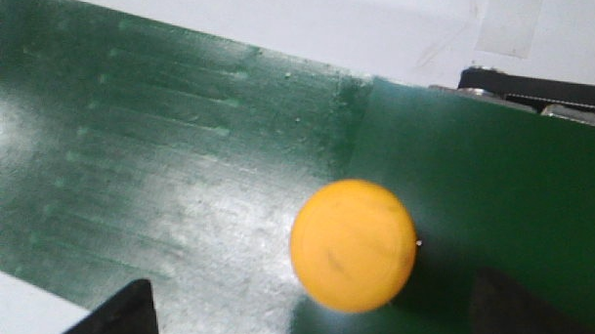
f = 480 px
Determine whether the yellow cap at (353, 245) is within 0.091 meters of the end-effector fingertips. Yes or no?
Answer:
yes
